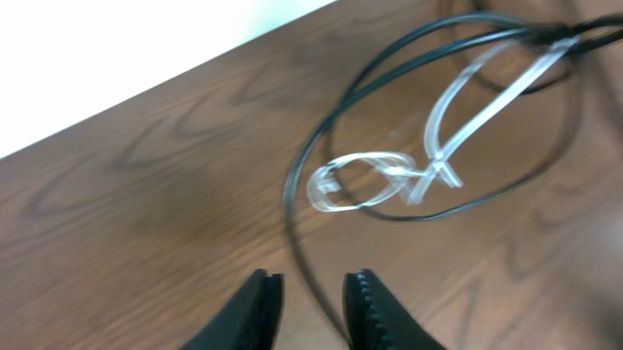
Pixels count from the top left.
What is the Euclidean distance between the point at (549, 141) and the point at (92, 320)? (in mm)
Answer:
705
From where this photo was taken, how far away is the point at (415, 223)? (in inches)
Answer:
17.2
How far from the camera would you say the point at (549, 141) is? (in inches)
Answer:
20.9
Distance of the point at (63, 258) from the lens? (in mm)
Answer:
376
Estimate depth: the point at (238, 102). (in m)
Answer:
0.510
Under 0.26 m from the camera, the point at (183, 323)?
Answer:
no
